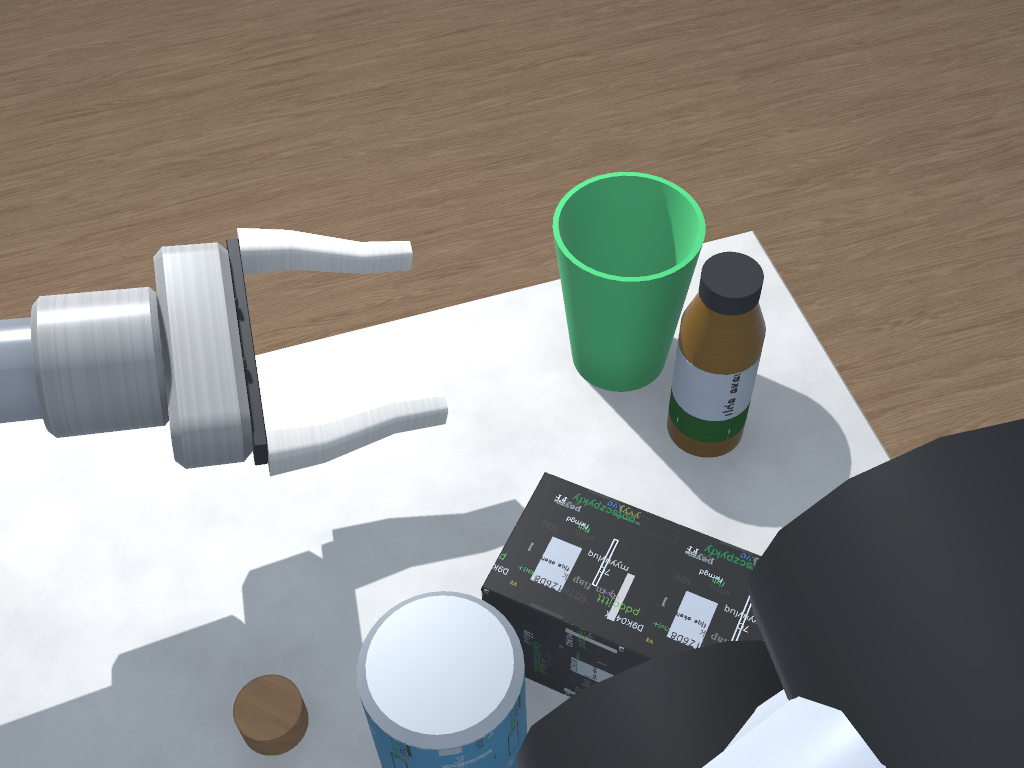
- which is deeper the cup @ (625, 244) or the point at (291, 258)
- the cup @ (625, 244)
- what is distance of the point at (611, 279) to the camera
I need it in meters.
- 0.607 meters
- From this vantage point, how far off is the cylinder @ (271, 715)? I need it in meters.
- 0.565 meters
- What's the range from the camera to the can @ (444, 684)? I need it in meters.
- 0.466 meters
- how far is the cup @ (625, 244) from the cylinder @ (271, 715) in real life
I need it in meters.
- 0.318 meters
- Depth-wise, how much farther is the point at (922, 376) than the bottle @ (717, 357)? I need it in meters.
- 1.105 meters
- Which of these is closer to the viewer: the point at (454, 764) or the point at (798, 714)?
- the point at (798, 714)
- Let me know the depth of the point at (388, 263). I need it in meters.
- 0.603 meters
